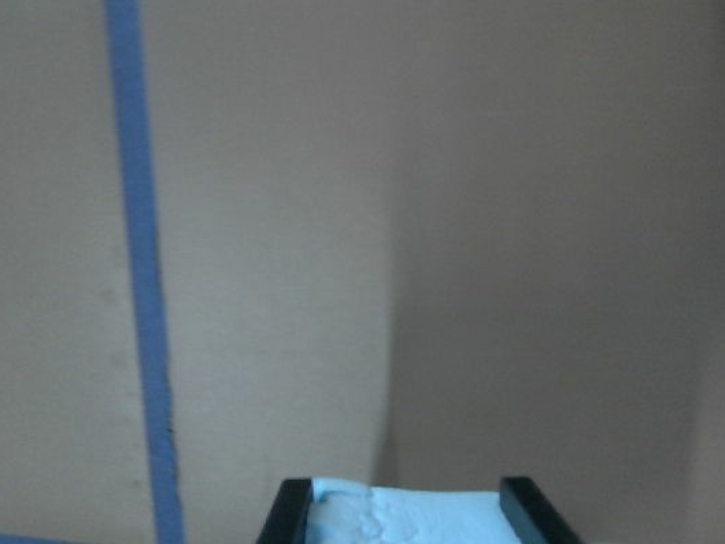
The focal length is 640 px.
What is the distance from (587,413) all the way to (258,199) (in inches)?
4.34

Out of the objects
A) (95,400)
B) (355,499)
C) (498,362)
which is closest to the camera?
(355,499)

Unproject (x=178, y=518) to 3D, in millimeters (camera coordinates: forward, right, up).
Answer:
(206, -60, -80)

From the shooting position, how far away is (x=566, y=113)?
6.42 inches

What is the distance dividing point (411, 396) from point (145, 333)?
83mm

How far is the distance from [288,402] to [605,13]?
0.445 feet

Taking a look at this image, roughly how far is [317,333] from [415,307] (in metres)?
0.03

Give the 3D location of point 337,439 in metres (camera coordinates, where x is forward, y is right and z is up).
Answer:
(0.192, -0.007, -0.050)

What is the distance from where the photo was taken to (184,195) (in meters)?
0.18

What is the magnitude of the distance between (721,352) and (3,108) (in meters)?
0.21

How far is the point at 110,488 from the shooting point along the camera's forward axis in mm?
207

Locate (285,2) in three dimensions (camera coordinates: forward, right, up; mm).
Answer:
(168, -20, 71)

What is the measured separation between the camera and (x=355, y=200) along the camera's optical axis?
17.6cm

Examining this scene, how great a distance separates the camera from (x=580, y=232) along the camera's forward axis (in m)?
0.17

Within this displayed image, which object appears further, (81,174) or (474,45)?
(81,174)

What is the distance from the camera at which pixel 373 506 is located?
0.467 feet

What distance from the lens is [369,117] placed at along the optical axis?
171mm

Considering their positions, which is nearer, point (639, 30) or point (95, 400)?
point (639, 30)

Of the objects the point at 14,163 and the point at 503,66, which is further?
the point at 14,163

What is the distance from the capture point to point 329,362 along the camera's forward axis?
0.613 ft

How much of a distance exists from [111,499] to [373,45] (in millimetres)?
164

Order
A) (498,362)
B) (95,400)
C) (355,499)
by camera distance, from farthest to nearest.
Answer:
(95,400) > (498,362) > (355,499)

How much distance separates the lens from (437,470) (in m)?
0.19
